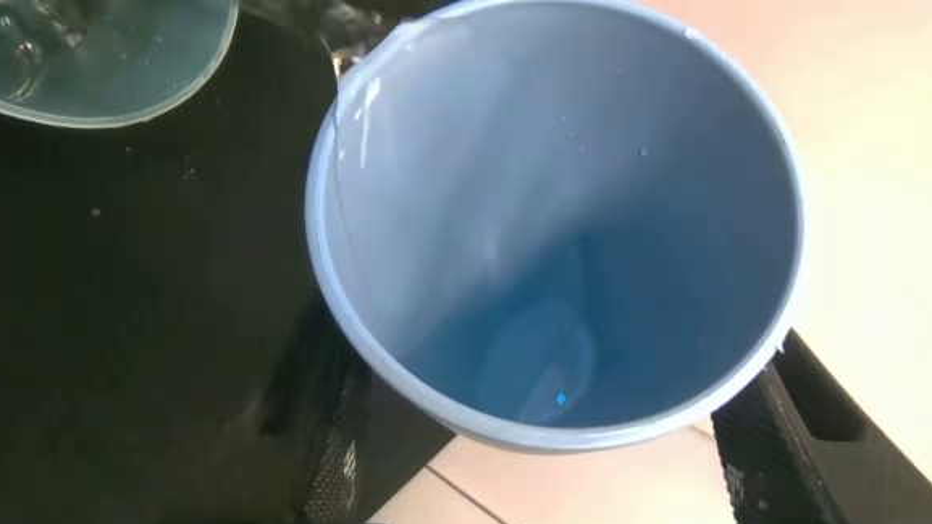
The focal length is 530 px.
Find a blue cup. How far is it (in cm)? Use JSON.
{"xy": [559, 227], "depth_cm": 13.3}
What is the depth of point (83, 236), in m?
0.21
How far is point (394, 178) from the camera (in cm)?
10.5
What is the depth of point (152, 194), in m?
0.23
